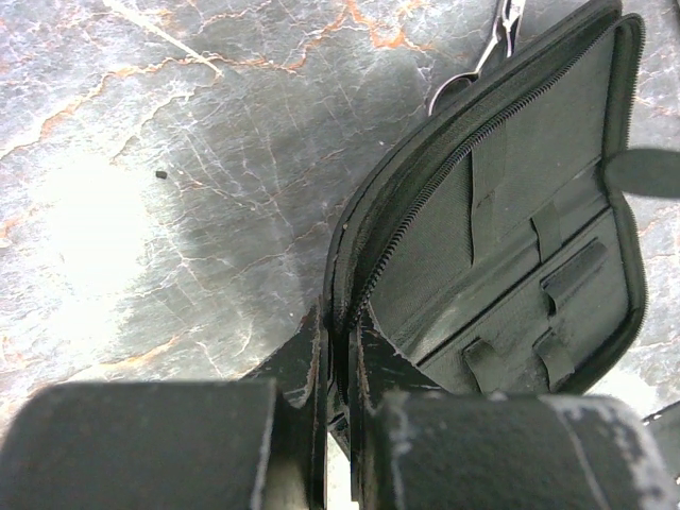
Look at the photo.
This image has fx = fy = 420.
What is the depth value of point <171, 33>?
Measured from the camera, point <171, 33> is 15.5 centimetres away.
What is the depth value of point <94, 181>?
Measured from the camera, point <94, 181> is 15.8 centimetres away.
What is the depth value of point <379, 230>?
Measured from the camera, point <379, 230> is 12.2 centimetres away.
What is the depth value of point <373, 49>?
Measured from the camera, point <373, 49> is 18.4 centimetres away.
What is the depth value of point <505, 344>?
Measured from the camera, point <505, 344> is 23.7 centimetres away.
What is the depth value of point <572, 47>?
Measured from the camera, point <572, 47> is 16.9 centimetres away.
